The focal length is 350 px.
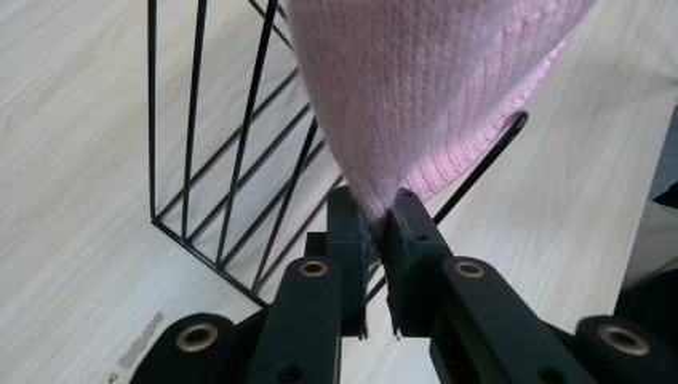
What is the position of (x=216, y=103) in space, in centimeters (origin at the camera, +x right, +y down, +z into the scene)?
(-10.7, -7.8, 30.5)

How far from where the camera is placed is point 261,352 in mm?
51

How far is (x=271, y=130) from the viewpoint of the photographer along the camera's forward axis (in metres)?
0.301

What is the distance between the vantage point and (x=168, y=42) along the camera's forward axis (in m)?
0.324

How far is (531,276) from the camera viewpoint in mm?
278

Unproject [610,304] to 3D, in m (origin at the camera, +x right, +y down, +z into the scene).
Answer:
(0.219, 0.091, 0.275)

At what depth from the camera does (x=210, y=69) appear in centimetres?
31.7

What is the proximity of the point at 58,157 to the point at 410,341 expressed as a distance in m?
0.310

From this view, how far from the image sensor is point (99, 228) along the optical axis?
258mm

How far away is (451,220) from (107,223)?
0.887ft

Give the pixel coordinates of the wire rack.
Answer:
(232,183)

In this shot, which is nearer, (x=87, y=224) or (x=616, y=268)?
(x=87, y=224)

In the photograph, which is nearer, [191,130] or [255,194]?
[191,130]

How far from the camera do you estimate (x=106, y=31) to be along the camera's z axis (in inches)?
12.67

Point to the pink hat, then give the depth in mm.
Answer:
[416, 88], 68 mm

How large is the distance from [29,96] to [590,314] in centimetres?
49.6

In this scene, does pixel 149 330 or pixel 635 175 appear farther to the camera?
pixel 635 175

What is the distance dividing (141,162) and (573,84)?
0.417 m

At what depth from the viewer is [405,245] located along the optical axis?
7.9 cm
